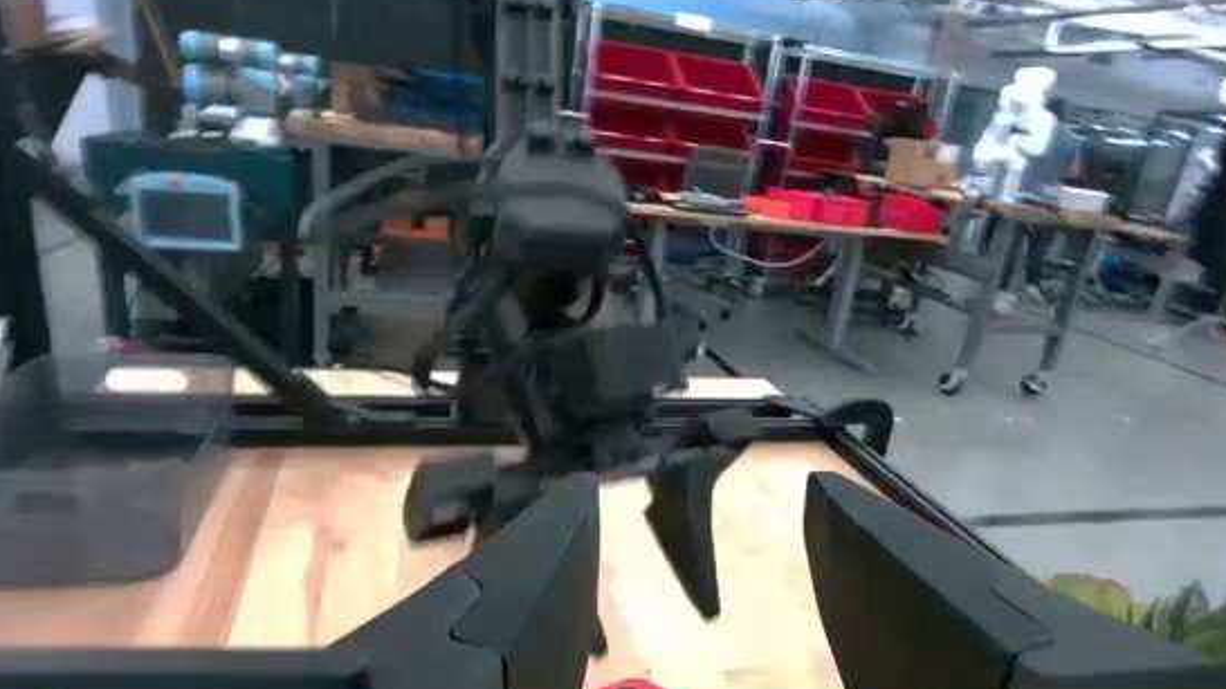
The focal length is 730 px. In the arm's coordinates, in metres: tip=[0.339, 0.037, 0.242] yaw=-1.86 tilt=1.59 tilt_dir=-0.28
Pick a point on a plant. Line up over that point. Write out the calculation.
Plant: at (1218, 631)
Going straight down, the gripper lands: below the image
Error right in the image ≈ 0.287 m
Error up in the image ≈ 0.192 m
Image right, in the arm's axes = (cos(yaw), sin(yaw)) = (cos(-1.86), sin(-1.86)) = (-0.285, -0.958)
Image up, in the arm's axes = (-sin(yaw), cos(yaw)) = (0.958, -0.285)
Move = error right × image right + error up × image up = 0.287 × (-0.285, -0.958) + 0.192 × (0.958, -0.285) = (0.102, -0.330) m
Goal = tip + move = (0.339, 0.037) + (0.102, -0.330) = (0.441, -0.293) m
Distance to move = √(0.102² + (-0.330)²) = 0.345 m
Lined up already (within 0.02 m)? 0.345 ≥ 0.02, so no
